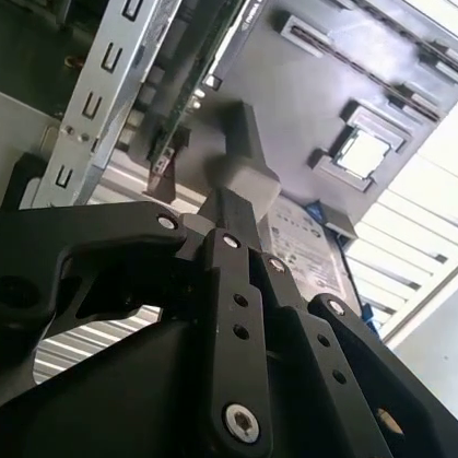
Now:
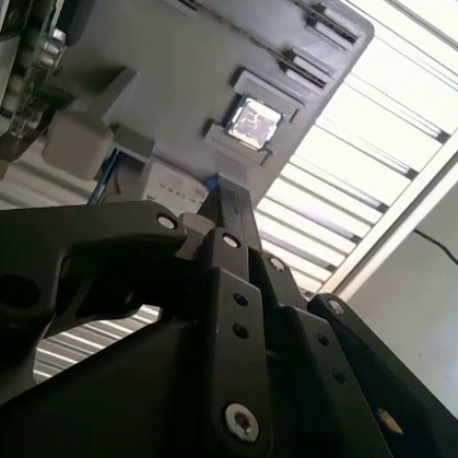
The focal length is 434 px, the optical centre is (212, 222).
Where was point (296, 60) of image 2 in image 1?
[414, 96]
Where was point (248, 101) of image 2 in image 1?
[359, 133]
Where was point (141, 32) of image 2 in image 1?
[262, 70]
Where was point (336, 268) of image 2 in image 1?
[419, 286]
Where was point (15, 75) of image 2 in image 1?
[134, 111]
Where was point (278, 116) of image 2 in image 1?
[386, 147]
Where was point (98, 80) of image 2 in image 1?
[219, 117]
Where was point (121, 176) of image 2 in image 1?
hidden
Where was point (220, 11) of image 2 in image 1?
[340, 50]
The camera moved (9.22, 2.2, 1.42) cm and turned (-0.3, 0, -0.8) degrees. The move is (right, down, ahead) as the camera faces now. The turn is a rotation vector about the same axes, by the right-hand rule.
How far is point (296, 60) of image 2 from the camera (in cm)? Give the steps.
Match in image 1: (414, 96)
Lens distortion: small
Corrected for the turn = (414, 96) rotated by (0.3, 0, 0.8) degrees = (416, 96)
Disparity in x = 416 - 296 = 120 px
Pixels from centre = 416 - 212 = 204 px
Depth = (focal length * move right - pixels from centre * move ahead) / disparity = (434 * 9.22 - 204 * 1.42) / 120 = (4001.48 - 289.68) / 120 = 3711.8 / 120 = 30.9 cm
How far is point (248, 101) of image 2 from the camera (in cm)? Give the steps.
Match in image 1: (359, 133)
Lens distortion: small
Corrected for the turn = (359, 133) rotated by (0.3, 0, 0.8) degrees = (360, 133)
Disparity in x = 360 - 248 = 112 px
Pixels from centre = 360 - 212 = 148 px
Depth = (focal length * move right - pixels from centre * move ahead) / disparity = (434 * 9.22 - 148 * 1.42) / 112 = (4001.48 - 210.16) / 112 = 3791.32 / 112 = 33.9 cm
